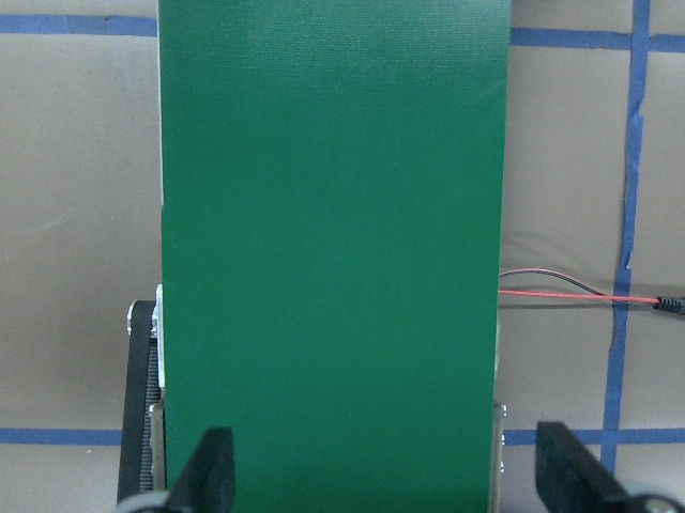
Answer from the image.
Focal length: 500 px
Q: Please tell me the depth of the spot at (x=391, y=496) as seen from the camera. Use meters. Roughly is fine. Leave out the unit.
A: 0.23
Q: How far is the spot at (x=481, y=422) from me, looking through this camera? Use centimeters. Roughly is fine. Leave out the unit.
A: 23
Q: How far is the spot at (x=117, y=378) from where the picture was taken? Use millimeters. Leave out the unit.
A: 295
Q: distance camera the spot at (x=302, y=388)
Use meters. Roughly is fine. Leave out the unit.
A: 0.22
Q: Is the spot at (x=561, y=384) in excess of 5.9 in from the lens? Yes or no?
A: Yes
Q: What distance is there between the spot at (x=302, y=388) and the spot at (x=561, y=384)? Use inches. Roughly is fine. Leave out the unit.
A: 7
